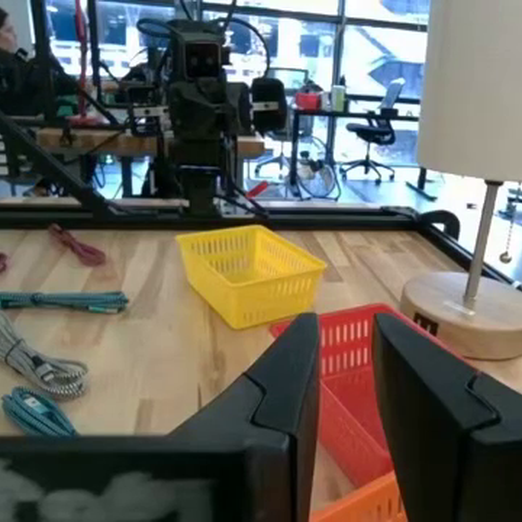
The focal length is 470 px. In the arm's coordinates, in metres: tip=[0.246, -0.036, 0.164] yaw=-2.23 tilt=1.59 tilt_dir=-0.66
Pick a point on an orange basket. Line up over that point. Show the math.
Orange basket: pixel (382, 502)
Where the gripper would land: below the image
Error right in the image ≈ 0.026 m
Error up in the image ≈ 0.069 m
Image right, in the arm's axes = (cos(yaw), sin(yaw)) = (cos(-2.23), sin(-2.23)) = (-0.612, -0.790)
Image up, in the arm's axes = (-sin(yaw), cos(yaw)) = (0.790, -0.612)
Move = error right × image right + error up × image up = 0.026 × (-0.612, -0.790) + 0.069 × (0.790, -0.612) = (0.039, -0.063) m
New position = tip + move = (0.246, -0.036) + (0.039, -0.063) = (0.285, -0.099) m
Length of the move = √(0.039² + (-0.063)²) = 0.074 m
Lined up already (within 0.02 m)? 0.074 ≥ 0.02, so no
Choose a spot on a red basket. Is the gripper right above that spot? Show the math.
Red basket: pixel (353, 440)
Where the gripper would land: below the image
Error right in the image ≈ 0.018 m
Error up in the image ≈ 0.128 m
Image right, in the arm's axes = (cos(yaw), sin(yaw)) = (cos(-2.23), sin(-2.23)) = (-0.612, -0.790)
Image up, in the arm's axes = (-sin(yaw), cos(yaw)) = (0.790, -0.612)
Move = error right × image right + error up × image up = 0.018 × (-0.612, -0.790) + 0.128 × (0.790, -0.612) = (0.090, -0.093) m
New position = tip + move = (0.246, -0.036) + (0.090, -0.093) = (0.336, -0.129) m
Length of the move = √(0.090² + (-0.093)²) = 0.129 m
Lined up (within 0.02 m)? 0.129 ≥ 0.02, so no
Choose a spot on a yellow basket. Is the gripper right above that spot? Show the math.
Yellow basket: pixel (266, 280)
Where the gripper would land: below the image
Error right in the image ≈ -0.052 m
Error up in the image ≈ 0.335 m
Image right, in the arm's axes = (cos(yaw), sin(yaw)) = (cos(-2.23), sin(-2.23)) = (-0.612, -0.790)
Image up, in the arm's axes = (-sin(yaw), cos(yaw)) = (0.790, -0.612)
Move = error right × image right + error up × image up = -0.052 × (-0.612, -0.790) + 0.335 × (0.790, -0.612) = (0.296, -0.164) m
New position = tip + move = (0.246, -0.036) + (0.296, -0.164) = (0.542, -0.200) m
Length of the move = √(0.296² + (-0.164)²) = 0.338 m
Lined up (within 0.02 m)? 0.338 ≥ 0.02, so no
